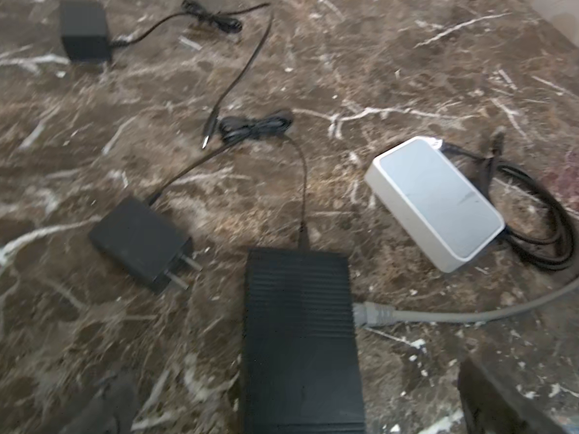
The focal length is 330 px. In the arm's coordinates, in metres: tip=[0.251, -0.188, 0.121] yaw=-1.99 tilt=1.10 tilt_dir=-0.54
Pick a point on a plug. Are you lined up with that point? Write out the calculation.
Plug: pixel (136, 235)
Where the gripper would land if lowered vertically: (250, 410)
Offset right in the image ≈ -0.075 m
Offset up in the image ≈ 0.083 m
Image right, in the arm's axes = (cos(yaw), sin(yaw)) = (cos(-1.99), sin(-1.99)) = (-0.407, -0.913)
Image up, in the arm's axes = (-sin(yaw), cos(yaw)) = (0.913, -0.407)
Move = offset right × image right + offset up × image up = -0.075 × (-0.407, -0.913) + 0.083 × (0.913, -0.407) = (0.106, 0.035) m
Target = tip + move = (0.251, -0.188) + (0.106, 0.035) = (0.357, -0.153) m
Length of the move = √(0.106² + 0.035²) = 0.112 m
Lined up (within 0.02 m)? 0.112 ≥ 0.02, so no
